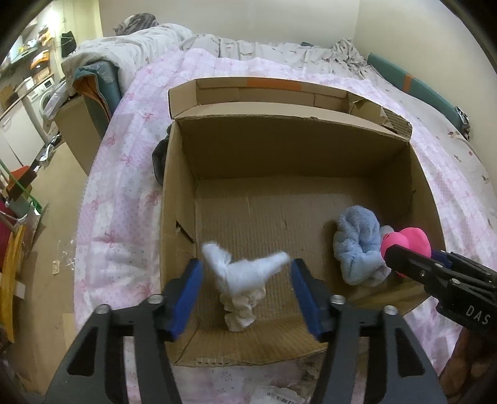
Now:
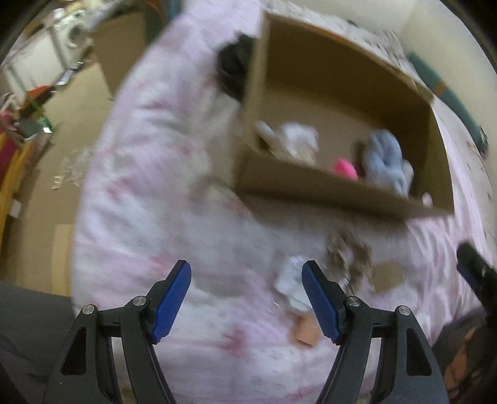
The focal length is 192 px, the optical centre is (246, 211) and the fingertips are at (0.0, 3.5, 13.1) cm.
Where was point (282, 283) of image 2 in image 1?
[257, 400]
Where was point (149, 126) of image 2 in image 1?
[109, 264]
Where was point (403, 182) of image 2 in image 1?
[384, 267]
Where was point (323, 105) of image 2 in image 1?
[278, 190]
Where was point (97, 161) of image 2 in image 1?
[76, 290]
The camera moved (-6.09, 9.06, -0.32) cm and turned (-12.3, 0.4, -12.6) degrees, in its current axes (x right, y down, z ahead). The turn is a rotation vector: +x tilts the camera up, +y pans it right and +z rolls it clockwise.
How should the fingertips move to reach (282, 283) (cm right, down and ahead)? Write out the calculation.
In image 1: (257, 400)
Lens distortion: too large to triangulate
Depth by eye: about 16.1 cm
Right of the camera: about 3.2 cm
Down from the camera: about 6.5 cm
From the fingertips = (right, down, depth) - fingertips = (3.2, 6.5, 16.1) - (0.0, 3.5, 13.1) = (3.2, 3.0, 3.0) cm
Between the fingers? no
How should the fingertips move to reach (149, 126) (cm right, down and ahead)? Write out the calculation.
In image 1: (109, 264)
Lens distortion: too large to triangulate
Depth by eye: about 19.5 cm
Right of the camera: about -11.8 cm
Down from the camera: about -10.4 cm
From the fingertips = (right, down, depth) - fingertips = (-11.8, -10.4, 19.5) - (0.0, 3.5, 13.1) = (-11.8, -13.9, 6.4) cm
Between the fingers? no
